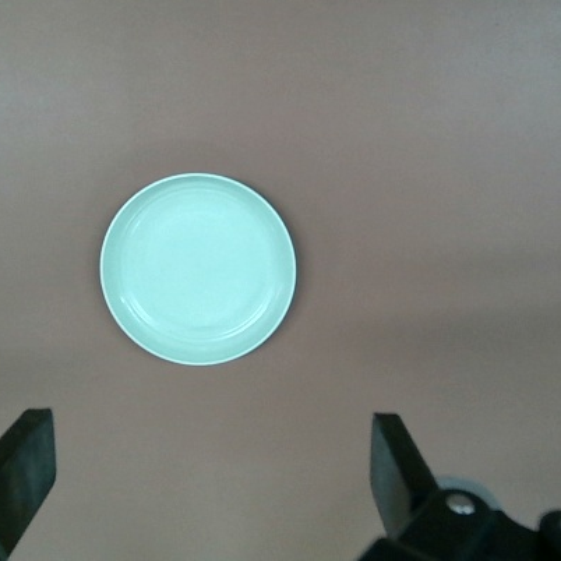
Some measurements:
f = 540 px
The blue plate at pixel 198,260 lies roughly 41cm from the fingertips.
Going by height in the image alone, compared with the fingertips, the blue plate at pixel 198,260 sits higher.
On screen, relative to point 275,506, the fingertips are higher.
